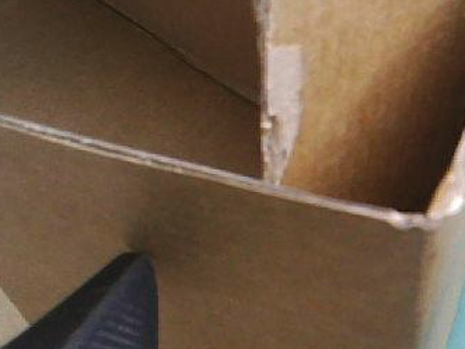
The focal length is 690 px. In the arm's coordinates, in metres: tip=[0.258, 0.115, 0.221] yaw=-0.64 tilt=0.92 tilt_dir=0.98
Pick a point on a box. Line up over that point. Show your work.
Box: at (338, 310)
Spot straight below the gripper: (324, 301)
Error right in the image: about 0.002 m
Error up in the image: about -0.003 m
Image right, in the arm's axes = (cos(yaw), sin(yaw)) = (cos(-0.64), sin(-0.64)) = (0.802, -0.597)
Image up, in the arm's axes = (-sin(yaw), cos(yaw)) = (0.597, 0.802)
Move = error right * image right + error up * image up = 0.002 * (0.802, -0.597) + (-0.003) * (0.597, 0.802) = (0.000, -0.004) m
Goal = tip + move = (0.258, 0.115) + (0.000, -0.004) = (0.258, 0.111) m
Length of the move = sqrt(0.000^2 + (-0.004)^2) = 0.004 m
Lined up already (within 0.02 m)? 0.004 < 0.02, so yes
